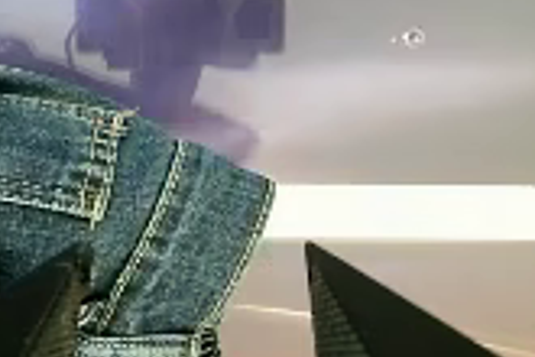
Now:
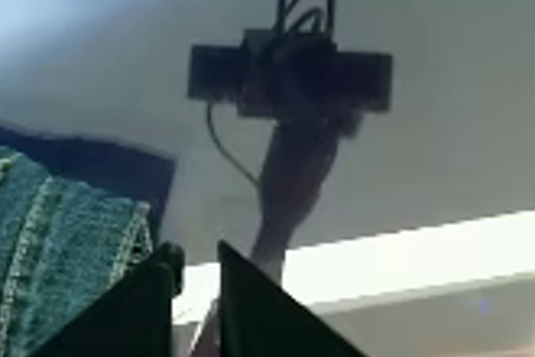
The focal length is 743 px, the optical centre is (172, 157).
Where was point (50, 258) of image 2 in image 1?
[189, 221]
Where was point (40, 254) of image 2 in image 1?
[180, 217]
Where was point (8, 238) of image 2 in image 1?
[148, 196]
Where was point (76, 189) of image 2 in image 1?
[211, 153]
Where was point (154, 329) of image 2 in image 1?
on the gripper
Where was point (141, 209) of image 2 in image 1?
[271, 181]
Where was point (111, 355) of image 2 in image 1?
on the gripper
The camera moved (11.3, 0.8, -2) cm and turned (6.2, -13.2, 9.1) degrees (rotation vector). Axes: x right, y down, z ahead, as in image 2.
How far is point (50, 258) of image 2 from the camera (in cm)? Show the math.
Match in image 1: (189, 221)
Lens distortion: small
Without the rotation = (189, 221) rotated by (-6.2, 13.2, -9.1) degrees = (383, 289)
Disparity in x = 383 − 50 = 333 px
Pixels from centre = 383 − 172 = 211 px
Depth = (focal length × move right − pixels from centre × move ahead) ÷ disparity = (743 × 11.3 − 211 × (-2)) ÷ 333 = (8395.9 − (-422)) ÷ 333 = 8817.9 ÷ 333 = 26.5 cm
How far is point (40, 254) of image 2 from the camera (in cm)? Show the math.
Match in image 1: (180, 217)
Lens distortion: small
Without the rotation = (180, 217) rotated by (-6.2, 13.2, -9.1) degrees = (372, 286)
Disparity in x = 372 − 40 = 332 px
Pixels from centre = 372 − 172 = 200 px
Depth = (focal length × move right − pixels from centre × move ahead) ÷ disparity = (743 × 11.3 − 200 × (-2)) ÷ 332 = (8395.9 − (-400)) ÷ 332 = 8795.9 ÷ 332 = 26.5 cm
